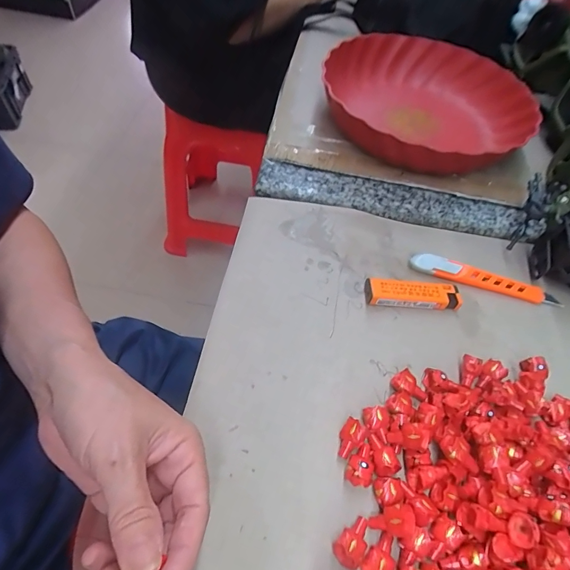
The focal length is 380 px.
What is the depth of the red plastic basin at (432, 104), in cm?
45.6
